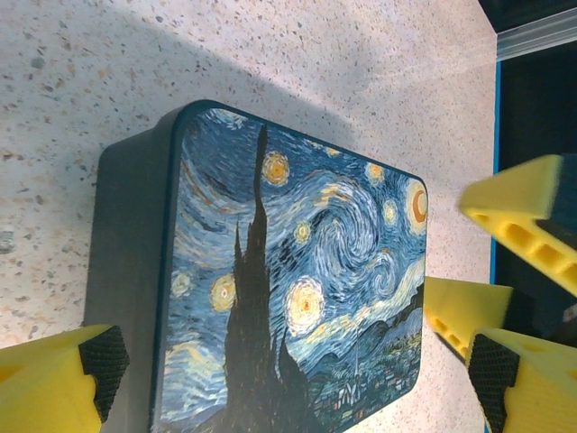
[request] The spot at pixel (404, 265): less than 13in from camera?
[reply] yes
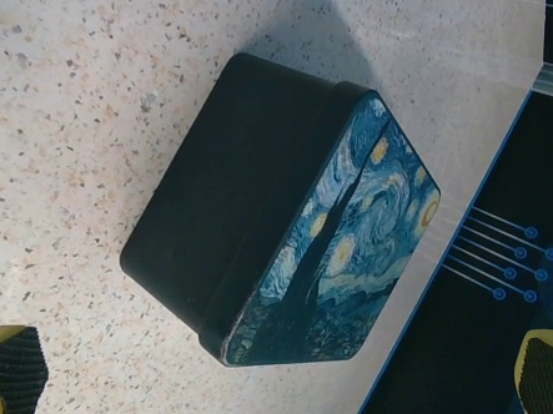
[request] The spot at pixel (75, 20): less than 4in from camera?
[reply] no
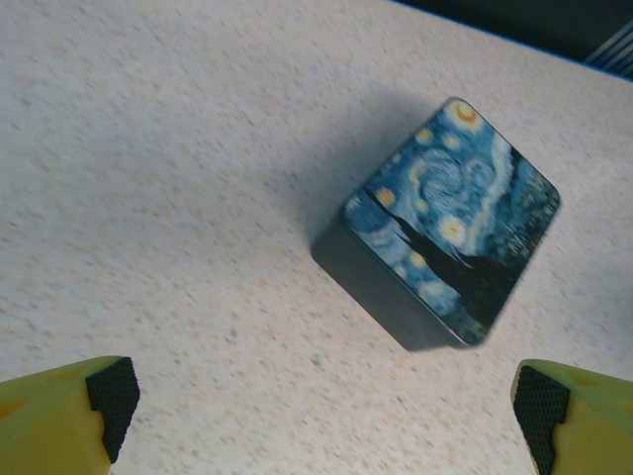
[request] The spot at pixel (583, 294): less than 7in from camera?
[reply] no
